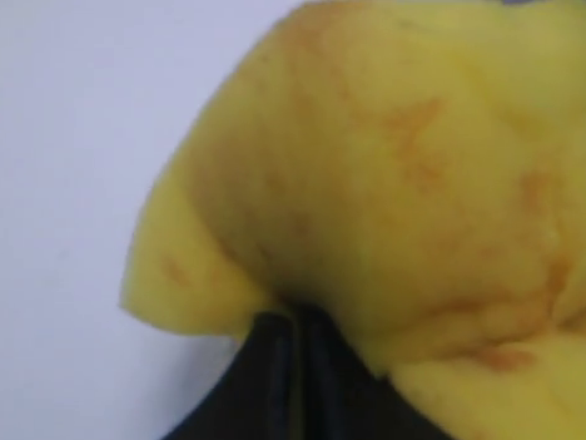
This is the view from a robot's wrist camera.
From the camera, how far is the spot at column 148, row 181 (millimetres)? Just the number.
180
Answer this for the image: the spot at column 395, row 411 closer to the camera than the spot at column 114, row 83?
Yes
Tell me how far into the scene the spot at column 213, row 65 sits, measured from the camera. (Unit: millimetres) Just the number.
186
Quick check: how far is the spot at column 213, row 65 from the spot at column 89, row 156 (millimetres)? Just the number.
48
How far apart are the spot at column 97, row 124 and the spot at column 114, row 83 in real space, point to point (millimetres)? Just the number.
15
